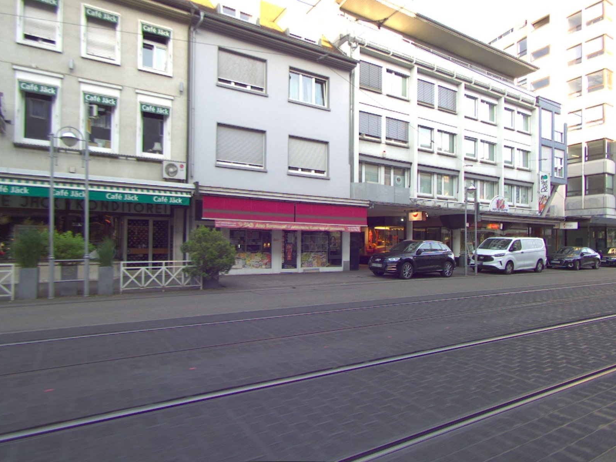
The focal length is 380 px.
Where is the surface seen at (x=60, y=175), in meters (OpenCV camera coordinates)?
(-7.96, -1.71, 11.81)

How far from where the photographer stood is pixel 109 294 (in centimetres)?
1028

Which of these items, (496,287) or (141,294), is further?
(496,287)

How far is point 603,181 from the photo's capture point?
1532 inches

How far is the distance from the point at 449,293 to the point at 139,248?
39.2 feet

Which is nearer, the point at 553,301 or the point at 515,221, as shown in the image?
the point at 553,301

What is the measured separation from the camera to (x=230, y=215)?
1510 cm

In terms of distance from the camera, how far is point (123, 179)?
503 inches

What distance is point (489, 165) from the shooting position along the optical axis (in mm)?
28001

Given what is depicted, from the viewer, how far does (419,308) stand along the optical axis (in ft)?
26.3

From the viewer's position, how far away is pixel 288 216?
16.5m

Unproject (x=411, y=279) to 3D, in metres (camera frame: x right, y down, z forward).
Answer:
(4.12, 1.87, 15.42)

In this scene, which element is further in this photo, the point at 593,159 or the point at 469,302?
the point at 593,159

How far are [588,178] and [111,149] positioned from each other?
157 feet

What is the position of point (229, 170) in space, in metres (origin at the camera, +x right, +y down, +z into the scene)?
(-3.47, -2.55, 16.61)

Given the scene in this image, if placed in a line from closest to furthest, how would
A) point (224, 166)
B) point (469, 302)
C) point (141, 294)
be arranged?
point (469, 302)
point (141, 294)
point (224, 166)

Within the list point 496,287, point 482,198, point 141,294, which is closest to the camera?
point 141,294

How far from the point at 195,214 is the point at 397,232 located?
58.0ft

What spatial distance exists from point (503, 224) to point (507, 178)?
3.68 metres

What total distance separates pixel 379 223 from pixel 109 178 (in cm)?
1863

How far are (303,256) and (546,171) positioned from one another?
22217 mm

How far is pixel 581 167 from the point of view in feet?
128

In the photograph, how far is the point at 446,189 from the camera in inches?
1024
